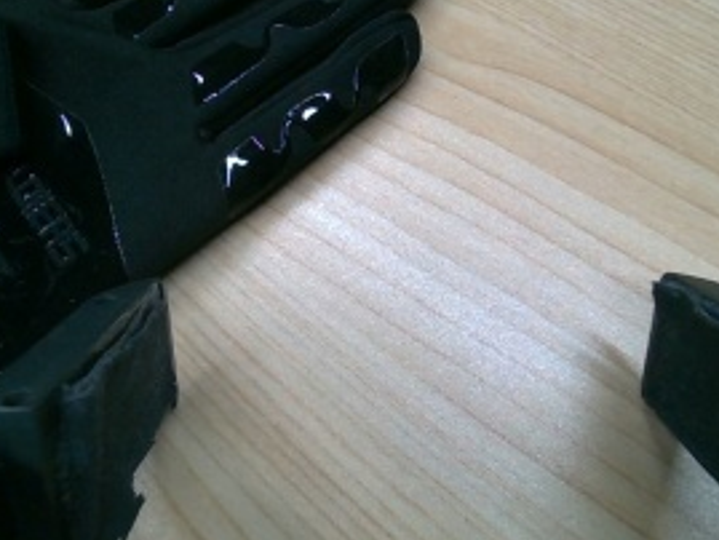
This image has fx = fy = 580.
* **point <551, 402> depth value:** 10.3 cm
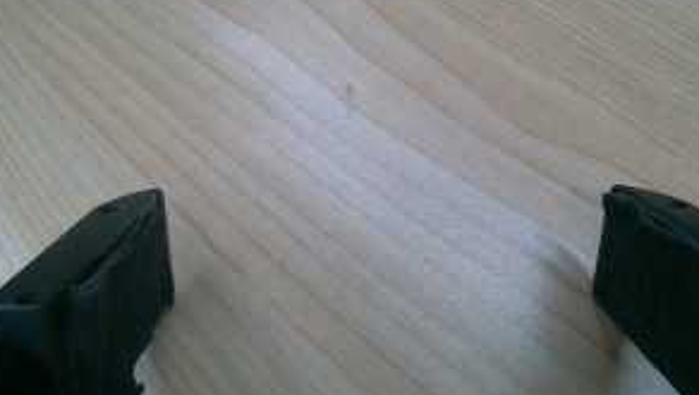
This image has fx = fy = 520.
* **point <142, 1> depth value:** 13.5 cm
